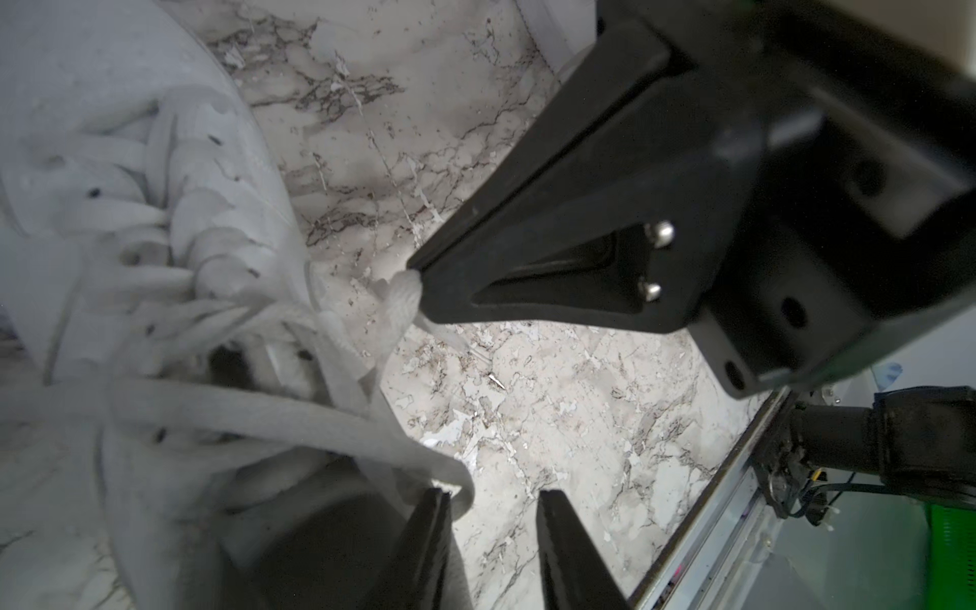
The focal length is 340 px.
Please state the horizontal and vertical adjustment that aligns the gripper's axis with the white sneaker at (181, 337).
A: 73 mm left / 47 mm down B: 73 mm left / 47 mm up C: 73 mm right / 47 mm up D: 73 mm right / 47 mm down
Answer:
B
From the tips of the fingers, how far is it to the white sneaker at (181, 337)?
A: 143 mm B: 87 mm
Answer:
B
